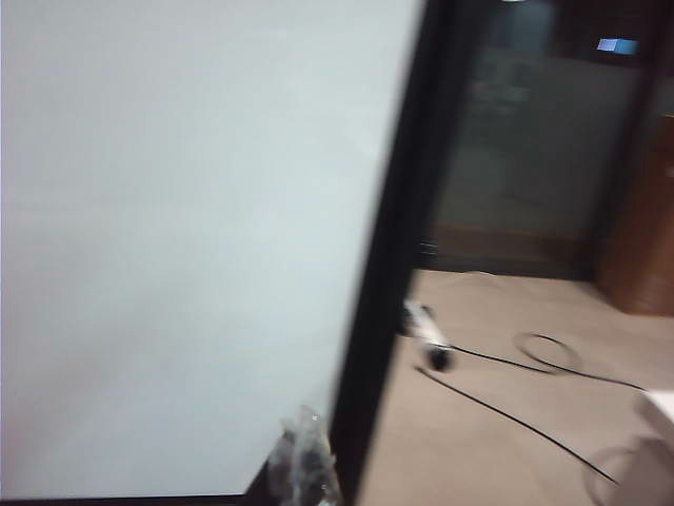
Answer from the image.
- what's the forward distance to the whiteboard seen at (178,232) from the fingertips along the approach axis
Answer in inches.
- 7.5 inches
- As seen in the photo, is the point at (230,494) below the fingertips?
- yes
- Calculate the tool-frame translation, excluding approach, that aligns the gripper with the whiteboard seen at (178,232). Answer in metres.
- left 0.095 metres; down 0.061 metres
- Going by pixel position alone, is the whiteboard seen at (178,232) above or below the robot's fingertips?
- above
